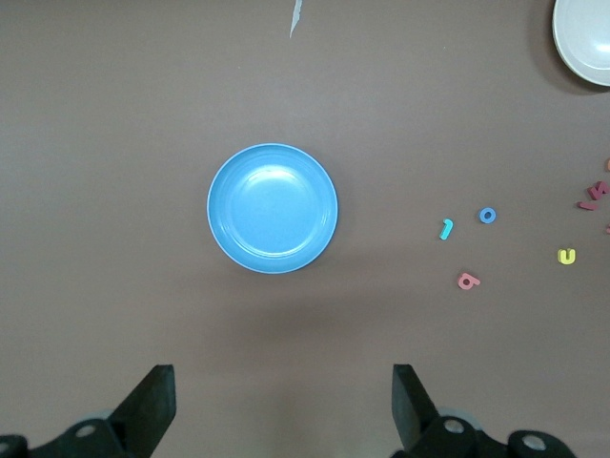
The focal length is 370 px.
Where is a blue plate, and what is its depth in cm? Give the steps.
Location: (273, 207)
Endpoints: (207, 208), (337, 208)
Span in pixels = 337 − 207 = 130 px
Real span ≈ 19.8 cm
Distance = focal length × real span / span in pixels = 370 × 19.8 / 130 = 56.4 cm
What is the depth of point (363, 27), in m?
0.541
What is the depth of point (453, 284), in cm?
60.1
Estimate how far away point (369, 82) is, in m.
0.553
